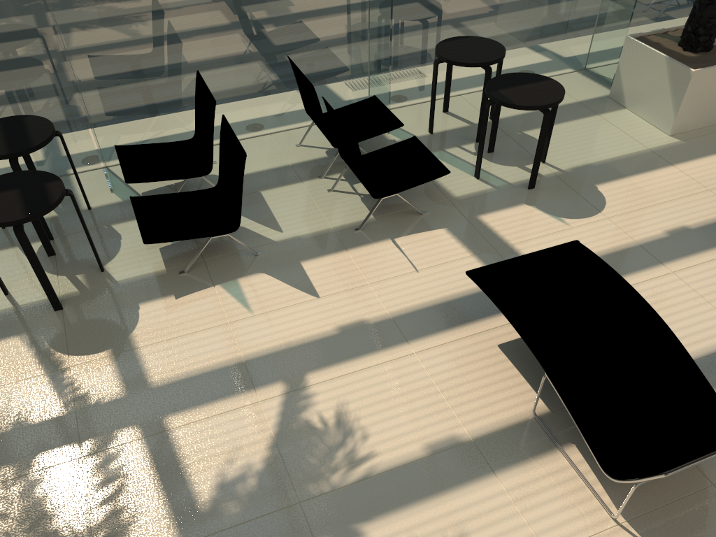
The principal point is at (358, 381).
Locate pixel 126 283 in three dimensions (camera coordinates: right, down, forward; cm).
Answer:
(-184, -78, 484)

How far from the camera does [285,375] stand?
417 cm

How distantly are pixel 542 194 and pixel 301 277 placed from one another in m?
2.44

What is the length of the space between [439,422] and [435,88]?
383 centimetres

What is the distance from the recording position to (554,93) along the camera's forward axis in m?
5.25

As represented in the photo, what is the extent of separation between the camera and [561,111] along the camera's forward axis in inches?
263

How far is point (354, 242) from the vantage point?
203 inches

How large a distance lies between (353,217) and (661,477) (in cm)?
347

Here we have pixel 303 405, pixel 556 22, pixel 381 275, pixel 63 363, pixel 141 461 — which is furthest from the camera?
pixel 556 22

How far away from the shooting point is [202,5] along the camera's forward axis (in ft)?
17.6

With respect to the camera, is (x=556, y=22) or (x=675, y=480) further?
(x=556, y=22)

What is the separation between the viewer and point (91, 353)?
4333 millimetres

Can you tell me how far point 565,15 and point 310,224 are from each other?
13.4 ft

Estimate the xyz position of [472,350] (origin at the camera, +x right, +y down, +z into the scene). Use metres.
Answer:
(0.81, -0.22, 4.30)

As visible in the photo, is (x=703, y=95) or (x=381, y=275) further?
(x=703, y=95)

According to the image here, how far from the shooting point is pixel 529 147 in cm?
618

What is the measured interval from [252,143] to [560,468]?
4.62 m

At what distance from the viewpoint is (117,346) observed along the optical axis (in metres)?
4.38

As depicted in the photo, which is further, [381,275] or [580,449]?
[381,275]

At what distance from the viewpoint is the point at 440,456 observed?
12.2 ft

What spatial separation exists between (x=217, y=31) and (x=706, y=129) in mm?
5026

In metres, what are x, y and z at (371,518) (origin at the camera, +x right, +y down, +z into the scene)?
(0.08, 0.77, 3.44)

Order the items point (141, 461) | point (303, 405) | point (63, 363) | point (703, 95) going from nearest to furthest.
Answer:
point (141, 461), point (303, 405), point (63, 363), point (703, 95)
